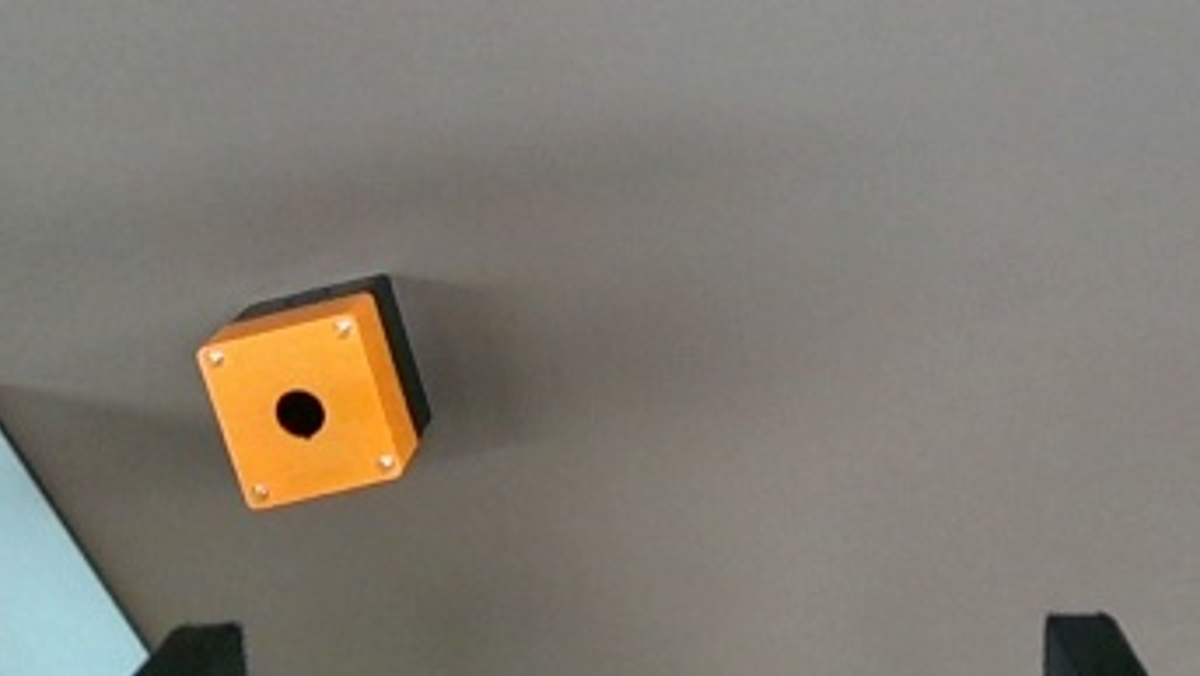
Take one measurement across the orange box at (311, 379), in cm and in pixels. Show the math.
True span ≈ 8.6 cm
Opposite edges: (288, 298), (342, 487)
Span in the image = √((342 − 288)² + (487 − 298)²) = 197 px
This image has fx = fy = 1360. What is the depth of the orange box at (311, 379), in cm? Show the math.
Depth = focal length × true span ÷ span in the image = 1360 × 8.6 ÷ 197 = 59.4 cm
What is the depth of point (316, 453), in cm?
59.1
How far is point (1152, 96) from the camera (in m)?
0.621
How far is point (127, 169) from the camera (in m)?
0.629
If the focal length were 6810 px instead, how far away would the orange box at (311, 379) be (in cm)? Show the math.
Depth = focal length × true span ÷ span in the image = 6810 × 8.6 ÷ 197 = 297.3 cm
